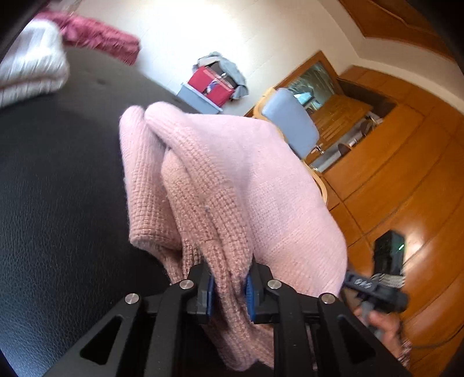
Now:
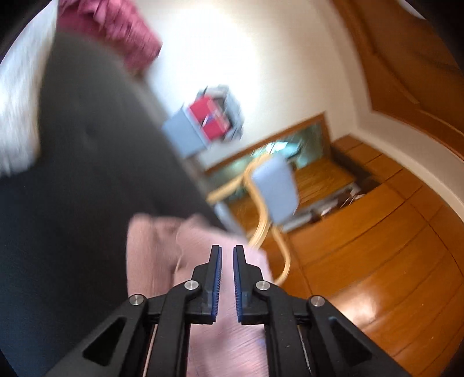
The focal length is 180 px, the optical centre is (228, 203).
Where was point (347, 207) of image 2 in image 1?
[371, 134]
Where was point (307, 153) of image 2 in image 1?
[319, 95]
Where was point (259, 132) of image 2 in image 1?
[264, 85]
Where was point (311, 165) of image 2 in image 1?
[326, 104]
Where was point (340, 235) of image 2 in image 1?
[371, 162]
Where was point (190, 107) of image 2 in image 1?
[190, 80]
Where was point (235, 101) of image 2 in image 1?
[229, 62]
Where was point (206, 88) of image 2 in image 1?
[199, 60]
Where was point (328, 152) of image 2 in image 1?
[338, 88]
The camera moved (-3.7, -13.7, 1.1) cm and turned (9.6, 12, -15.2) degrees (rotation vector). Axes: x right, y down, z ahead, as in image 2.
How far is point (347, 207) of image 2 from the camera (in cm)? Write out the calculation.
In image 1: (371, 134)
Lens distortion: too large to triangulate
Depth ≈ 160.3 cm
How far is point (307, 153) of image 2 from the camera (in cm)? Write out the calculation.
In image 1: (319, 95)
Lens distortion: too large to triangulate
Depth ≈ 291.8 cm
